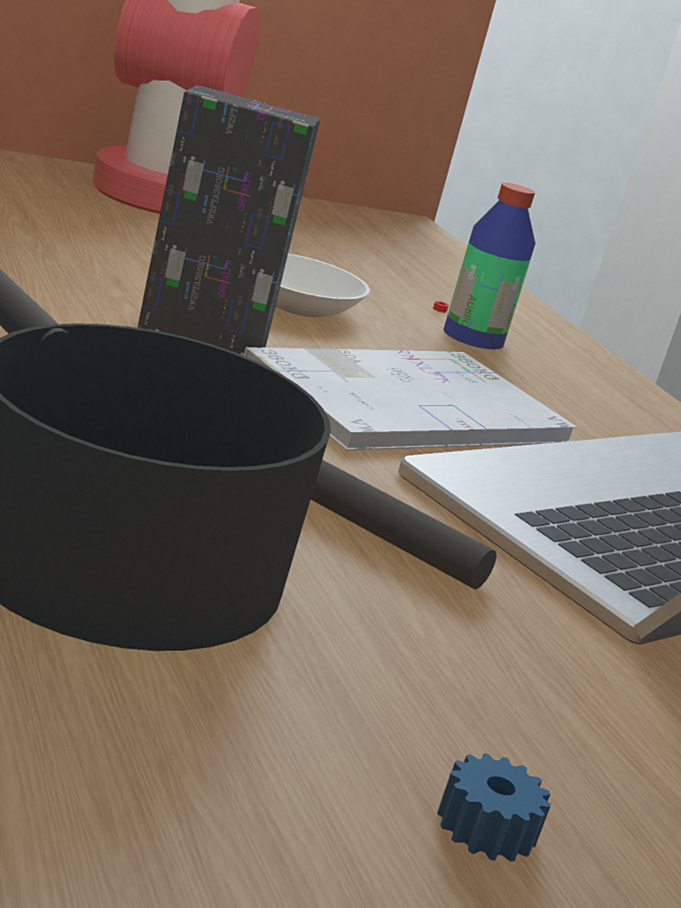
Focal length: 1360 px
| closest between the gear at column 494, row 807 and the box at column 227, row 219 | The gear |
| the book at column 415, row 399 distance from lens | 98.2cm |
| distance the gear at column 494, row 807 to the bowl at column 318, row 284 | 72.6cm |
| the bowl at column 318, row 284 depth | 120.1cm |
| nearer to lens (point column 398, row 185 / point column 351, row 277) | Point column 351, row 277 |
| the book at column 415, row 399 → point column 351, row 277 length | 24.5cm |
